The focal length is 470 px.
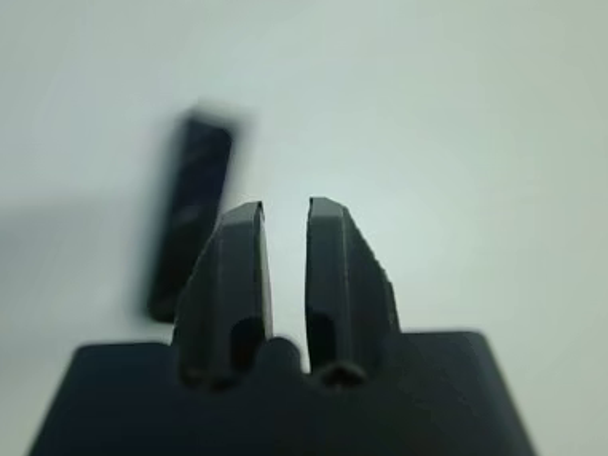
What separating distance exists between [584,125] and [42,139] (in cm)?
29.1

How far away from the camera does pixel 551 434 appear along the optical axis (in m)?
0.295

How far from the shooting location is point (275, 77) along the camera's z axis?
0.712ft

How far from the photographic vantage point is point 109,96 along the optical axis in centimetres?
19.2

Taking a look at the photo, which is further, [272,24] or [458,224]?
[458,224]

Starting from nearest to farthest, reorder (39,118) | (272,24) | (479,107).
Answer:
(39,118) → (272,24) → (479,107)

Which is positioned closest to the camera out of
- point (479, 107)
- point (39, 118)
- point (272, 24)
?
point (39, 118)

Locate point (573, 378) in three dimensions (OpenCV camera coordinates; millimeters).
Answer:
(169, 94, 299)

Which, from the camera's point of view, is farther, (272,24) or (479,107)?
(479,107)

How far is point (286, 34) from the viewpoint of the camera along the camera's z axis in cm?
21.7

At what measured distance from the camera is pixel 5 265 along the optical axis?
7.17 inches

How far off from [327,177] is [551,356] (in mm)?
183

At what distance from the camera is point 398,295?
0.250 m

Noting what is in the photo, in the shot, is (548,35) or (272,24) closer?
(272,24)

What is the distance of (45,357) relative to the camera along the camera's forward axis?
0.621ft

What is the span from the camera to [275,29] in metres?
0.215

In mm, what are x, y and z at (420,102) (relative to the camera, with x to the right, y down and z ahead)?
(60, -65, 247)

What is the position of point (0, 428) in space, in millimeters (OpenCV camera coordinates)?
(-121, 80, 184)

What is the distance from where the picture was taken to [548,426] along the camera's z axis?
0.294m

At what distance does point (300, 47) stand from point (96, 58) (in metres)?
0.089

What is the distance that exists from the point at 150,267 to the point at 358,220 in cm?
10.2

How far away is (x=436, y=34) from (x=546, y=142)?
0.308ft

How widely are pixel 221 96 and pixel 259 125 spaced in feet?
0.069
